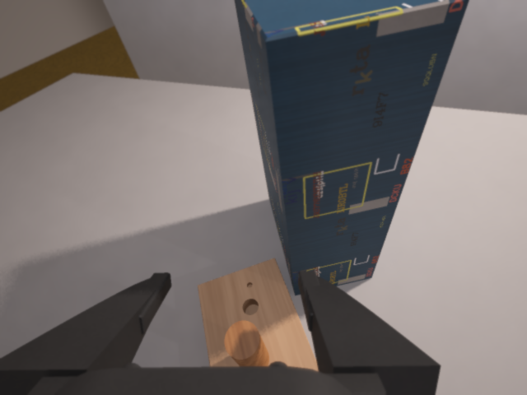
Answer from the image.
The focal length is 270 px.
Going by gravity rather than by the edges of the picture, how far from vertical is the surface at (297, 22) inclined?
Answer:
~90°.
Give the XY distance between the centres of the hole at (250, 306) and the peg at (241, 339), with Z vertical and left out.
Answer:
~3.3 centimetres.
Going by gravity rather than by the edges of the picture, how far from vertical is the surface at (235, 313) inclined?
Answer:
~90°.
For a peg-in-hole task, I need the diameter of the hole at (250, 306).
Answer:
~1.2 centimetres.
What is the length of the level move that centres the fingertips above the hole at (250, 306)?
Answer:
~1.6 centimetres.
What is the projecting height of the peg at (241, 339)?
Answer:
~4.3 centimetres.
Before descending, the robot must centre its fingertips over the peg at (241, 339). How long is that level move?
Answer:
~1.8 centimetres.
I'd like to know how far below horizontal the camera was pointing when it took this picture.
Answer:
~47°.
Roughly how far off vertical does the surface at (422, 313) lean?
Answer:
~90°.
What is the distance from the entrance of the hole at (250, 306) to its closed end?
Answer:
~1.1 centimetres.
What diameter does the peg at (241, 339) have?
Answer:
~1.8 centimetres.
